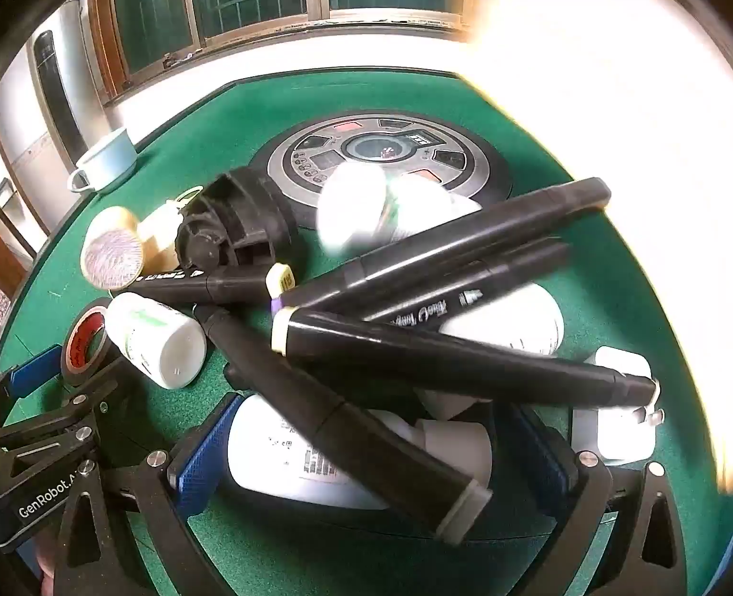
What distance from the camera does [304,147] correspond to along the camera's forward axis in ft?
0.756

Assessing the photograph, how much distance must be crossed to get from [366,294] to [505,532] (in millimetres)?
103

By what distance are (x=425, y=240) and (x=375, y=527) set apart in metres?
0.100

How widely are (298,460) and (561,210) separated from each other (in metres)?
0.116

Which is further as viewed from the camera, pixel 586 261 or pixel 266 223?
pixel 586 261

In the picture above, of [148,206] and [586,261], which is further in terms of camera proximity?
[148,206]

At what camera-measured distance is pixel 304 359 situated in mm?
80

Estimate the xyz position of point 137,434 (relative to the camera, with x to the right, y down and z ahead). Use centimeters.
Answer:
(-10.8, 6.2, 9.4)

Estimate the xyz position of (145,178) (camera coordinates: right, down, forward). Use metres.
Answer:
(-0.251, -0.140, 0.242)

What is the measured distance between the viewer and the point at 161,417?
101 millimetres

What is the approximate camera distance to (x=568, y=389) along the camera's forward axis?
7.3cm

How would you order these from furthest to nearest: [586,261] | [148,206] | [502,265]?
[148,206] → [586,261] → [502,265]

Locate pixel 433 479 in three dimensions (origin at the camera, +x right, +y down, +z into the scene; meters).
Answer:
(0.015, 0.040, 0.054)

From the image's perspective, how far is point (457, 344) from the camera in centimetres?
7.5

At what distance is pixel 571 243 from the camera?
0.528 ft

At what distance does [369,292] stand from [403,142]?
0.660ft

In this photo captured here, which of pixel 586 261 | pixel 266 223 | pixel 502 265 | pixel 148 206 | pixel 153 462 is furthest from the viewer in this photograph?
pixel 148 206

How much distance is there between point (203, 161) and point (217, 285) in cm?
21.5

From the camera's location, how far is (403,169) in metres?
0.202

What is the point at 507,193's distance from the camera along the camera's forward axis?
189 millimetres

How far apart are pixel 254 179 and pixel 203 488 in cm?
11.8

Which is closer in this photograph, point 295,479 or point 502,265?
point 295,479

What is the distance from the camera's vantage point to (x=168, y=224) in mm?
147
